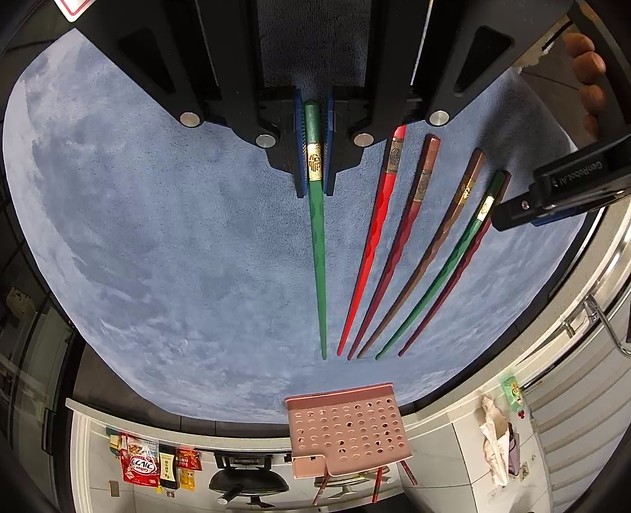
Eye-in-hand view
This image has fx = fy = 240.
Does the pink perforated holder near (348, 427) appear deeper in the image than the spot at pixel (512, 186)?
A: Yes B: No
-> A: Yes
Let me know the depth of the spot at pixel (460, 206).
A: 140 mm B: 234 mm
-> A: 140 mm
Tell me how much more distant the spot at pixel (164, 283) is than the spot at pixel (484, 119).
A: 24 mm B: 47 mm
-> B: 47 mm
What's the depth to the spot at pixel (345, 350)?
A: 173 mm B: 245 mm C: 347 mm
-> B: 245 mm
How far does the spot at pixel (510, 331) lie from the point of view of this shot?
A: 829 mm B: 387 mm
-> B: 387 mm
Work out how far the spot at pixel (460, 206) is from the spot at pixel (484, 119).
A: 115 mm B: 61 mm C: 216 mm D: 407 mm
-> B: 61 mm
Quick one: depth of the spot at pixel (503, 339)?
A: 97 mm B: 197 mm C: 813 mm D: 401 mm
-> D: 401 mm
